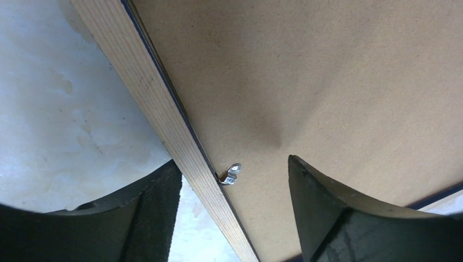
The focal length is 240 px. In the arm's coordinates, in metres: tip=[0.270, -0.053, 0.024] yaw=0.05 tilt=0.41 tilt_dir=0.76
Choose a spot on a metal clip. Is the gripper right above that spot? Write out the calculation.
Metal clip: at (229, 176)
Spot straight below the gripper: (232, 155)
Error right in the image ≈ -0.003 m
Error up in the image ≈ -0.017 m
Image right, in the arm's axes = (cos(yaw), sin(yaw)) = (cos(0.05), sin(0.05)) = (0.999, 0.050)
Image up, in the arm's axes = (-sin(yaw), cos(yaw)) = (-0.050, 0.999)
Move = error right * image right + error up * image up = -0.003 * (0.999, 0.050) + (-0.017) * (-0.050, 0.999) = (-0.002, -0.017) m
Target = tip + move = (0.270, -0.053) + (-0.002, -0.017) = (0.268, -0.070) m
Length of the move = sqrt((-0.002)^2 + (-0.017)^2) = 0.017 m
Lined up (within 0.02 m)? 0.017 < 0.02, so yes
